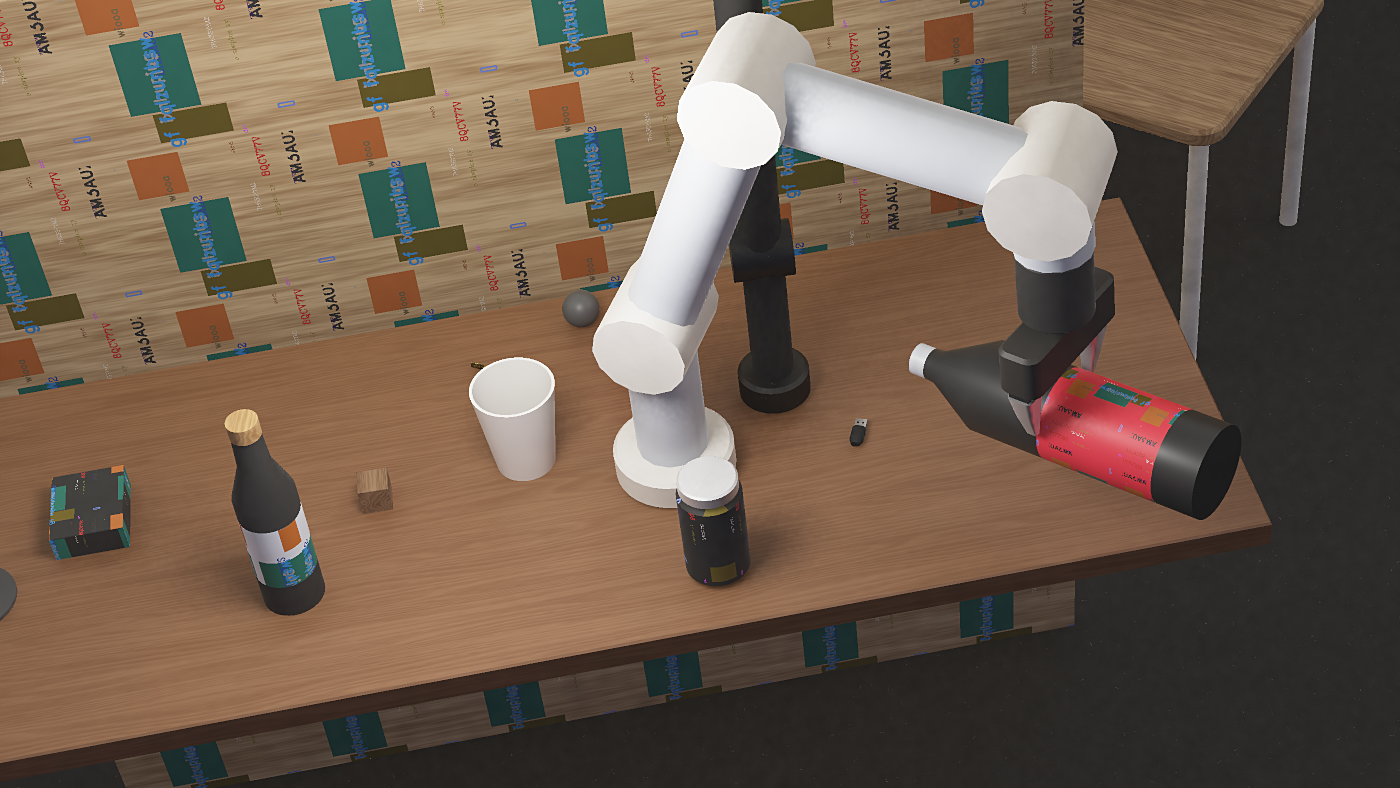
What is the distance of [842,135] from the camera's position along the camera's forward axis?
6.699 feet

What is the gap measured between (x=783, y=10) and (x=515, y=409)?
0.55 meters

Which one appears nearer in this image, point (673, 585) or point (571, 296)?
point (673, 585)

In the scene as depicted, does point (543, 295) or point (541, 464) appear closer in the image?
point (541, 464)

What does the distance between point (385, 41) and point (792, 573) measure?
74.2cm

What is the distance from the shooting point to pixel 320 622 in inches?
92.25

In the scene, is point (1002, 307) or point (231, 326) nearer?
point (1002, 307)

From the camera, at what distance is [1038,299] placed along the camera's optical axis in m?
2.10

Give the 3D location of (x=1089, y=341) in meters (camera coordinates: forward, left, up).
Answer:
(2.168, -0.342, 0.046)

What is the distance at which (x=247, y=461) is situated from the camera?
7.316 feet

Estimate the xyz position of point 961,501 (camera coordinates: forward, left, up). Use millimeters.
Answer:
(2379, -252, -103)

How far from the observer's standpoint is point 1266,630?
3.41 metres

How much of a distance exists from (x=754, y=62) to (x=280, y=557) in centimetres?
66.1

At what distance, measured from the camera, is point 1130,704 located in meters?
3.34

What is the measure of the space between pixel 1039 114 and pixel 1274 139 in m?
2.25

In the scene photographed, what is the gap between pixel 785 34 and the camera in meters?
2.07

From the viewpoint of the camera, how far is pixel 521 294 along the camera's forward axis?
113.40 inches
